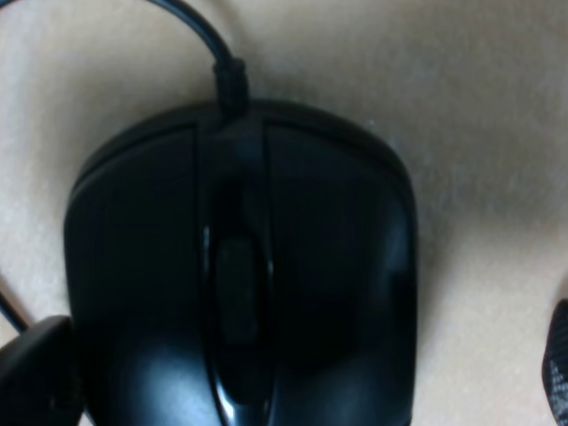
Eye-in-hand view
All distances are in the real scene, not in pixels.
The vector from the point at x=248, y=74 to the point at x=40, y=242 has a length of 5.7cm.
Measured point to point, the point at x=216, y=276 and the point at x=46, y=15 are 5.1cm apart.
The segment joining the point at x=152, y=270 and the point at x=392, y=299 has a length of 4.2cm.
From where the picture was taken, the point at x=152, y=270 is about 9.7cm away.
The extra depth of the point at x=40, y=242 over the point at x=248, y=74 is 2.1cm.
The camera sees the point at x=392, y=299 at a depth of 10.0cm.
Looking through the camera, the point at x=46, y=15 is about 9.3cm away.
